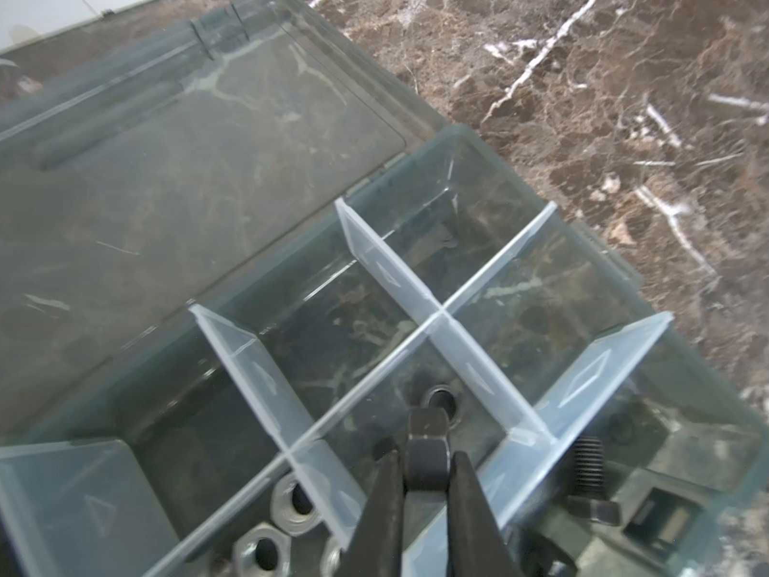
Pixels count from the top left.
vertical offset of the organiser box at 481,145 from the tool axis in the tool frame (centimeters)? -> 7.4 cm up
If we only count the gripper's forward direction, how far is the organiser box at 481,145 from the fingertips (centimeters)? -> 11.6 cm
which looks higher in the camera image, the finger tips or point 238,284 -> point 238,284
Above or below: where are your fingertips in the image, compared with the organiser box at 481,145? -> below
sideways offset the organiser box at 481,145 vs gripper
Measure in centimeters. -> 2.9 cm right
